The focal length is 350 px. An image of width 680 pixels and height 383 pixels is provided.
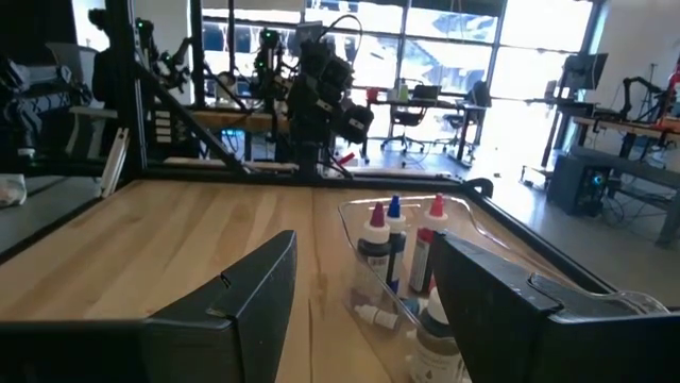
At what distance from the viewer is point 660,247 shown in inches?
102.80

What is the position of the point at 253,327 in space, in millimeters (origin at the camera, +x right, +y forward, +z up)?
(-16, 66, -26)

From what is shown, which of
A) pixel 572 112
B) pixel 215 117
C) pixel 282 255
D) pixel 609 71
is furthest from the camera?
pixel 609 71

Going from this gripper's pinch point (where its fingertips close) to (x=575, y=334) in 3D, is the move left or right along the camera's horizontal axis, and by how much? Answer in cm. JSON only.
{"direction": "right", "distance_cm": 2.6}

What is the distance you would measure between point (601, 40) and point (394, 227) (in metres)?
4.912

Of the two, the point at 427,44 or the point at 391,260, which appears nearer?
the point at 391,260

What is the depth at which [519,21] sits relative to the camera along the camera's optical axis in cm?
407.0

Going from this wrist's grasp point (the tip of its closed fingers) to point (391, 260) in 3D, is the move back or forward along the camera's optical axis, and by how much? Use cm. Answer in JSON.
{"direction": "forward", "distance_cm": 27.0}

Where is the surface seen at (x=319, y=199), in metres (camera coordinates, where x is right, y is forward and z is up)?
(-0.039, 0.696, -0.017)

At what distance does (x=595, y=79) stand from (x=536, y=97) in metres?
0.803

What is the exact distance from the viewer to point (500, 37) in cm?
410.8

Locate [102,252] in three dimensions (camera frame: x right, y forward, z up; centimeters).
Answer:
(-30.7, 44.6, -8.0)

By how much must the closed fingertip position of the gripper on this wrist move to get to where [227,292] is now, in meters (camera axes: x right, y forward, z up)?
(-0.032, -0.042, -0.001)

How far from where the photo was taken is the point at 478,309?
80 mm

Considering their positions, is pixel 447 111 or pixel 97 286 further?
pixel 447 111

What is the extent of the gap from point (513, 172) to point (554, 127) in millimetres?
642

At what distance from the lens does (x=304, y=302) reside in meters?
0.384

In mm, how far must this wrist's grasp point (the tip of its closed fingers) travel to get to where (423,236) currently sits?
303

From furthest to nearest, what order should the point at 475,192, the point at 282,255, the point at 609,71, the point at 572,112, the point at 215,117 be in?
1. the point at 609,71
2. the point at 572,112
3. the point at 215,117
4. the point at 475,192
5. the point at 282,255

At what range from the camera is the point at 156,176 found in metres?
0.724

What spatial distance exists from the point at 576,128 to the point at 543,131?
41.7 centimetres

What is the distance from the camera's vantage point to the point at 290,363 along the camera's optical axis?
0.303 metres

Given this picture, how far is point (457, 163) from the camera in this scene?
404.9 centimetres

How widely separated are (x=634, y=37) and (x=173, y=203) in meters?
4.801

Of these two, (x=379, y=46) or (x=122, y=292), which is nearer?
(x=122, y=292)

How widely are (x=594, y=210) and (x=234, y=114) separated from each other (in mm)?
3174

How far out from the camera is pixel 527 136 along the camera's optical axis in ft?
13.833
